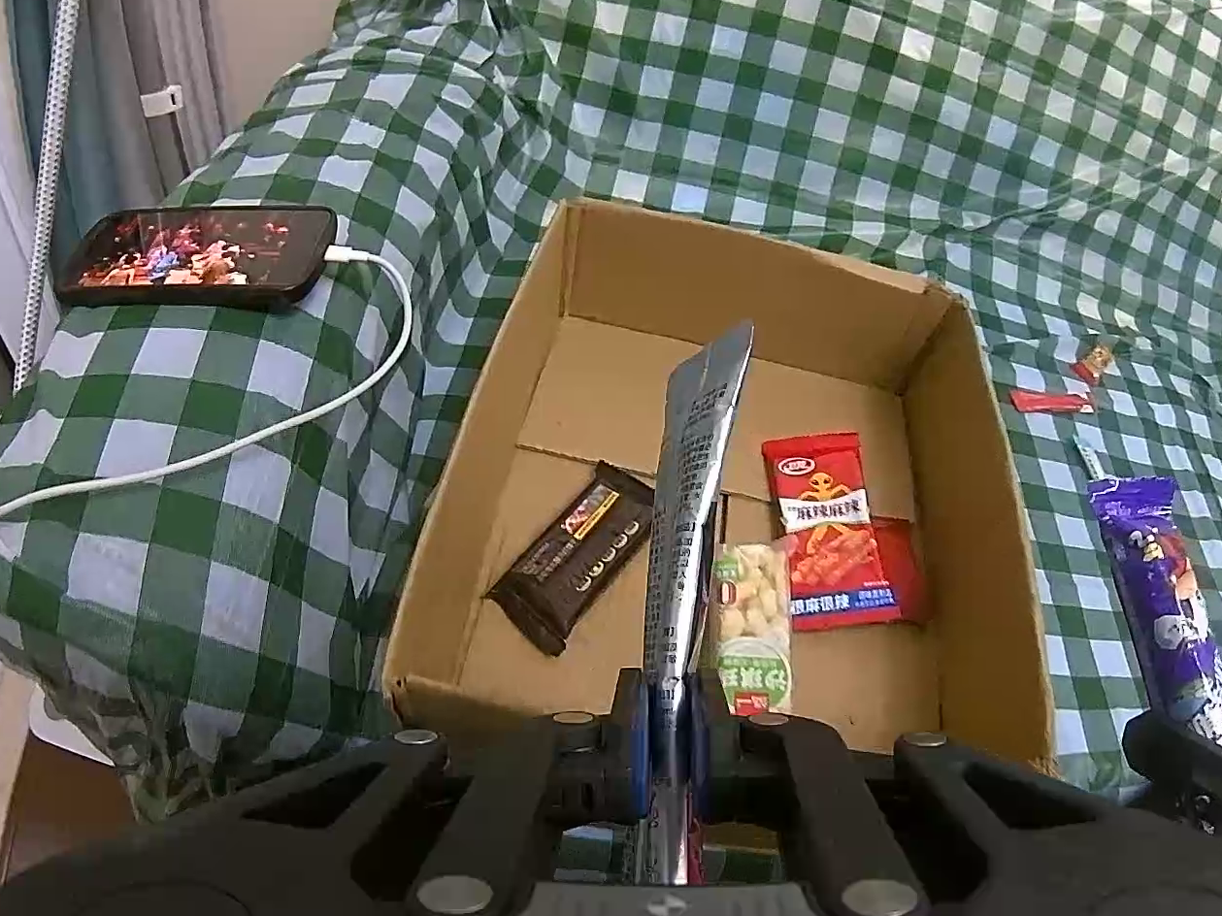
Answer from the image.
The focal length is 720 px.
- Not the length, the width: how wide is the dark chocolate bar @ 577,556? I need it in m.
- It's about 0.046 m across.
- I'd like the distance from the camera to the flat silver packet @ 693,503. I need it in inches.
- 5.9 in, roughly.
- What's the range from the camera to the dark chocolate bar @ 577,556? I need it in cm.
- Close to 38.0 cm.
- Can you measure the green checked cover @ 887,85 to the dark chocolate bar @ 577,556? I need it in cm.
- That's roughly 56.6 cm.
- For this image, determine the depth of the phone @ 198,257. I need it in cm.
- Looks like 29.4 cm.
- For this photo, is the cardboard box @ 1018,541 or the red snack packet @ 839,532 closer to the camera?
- Going with the cardboard box.
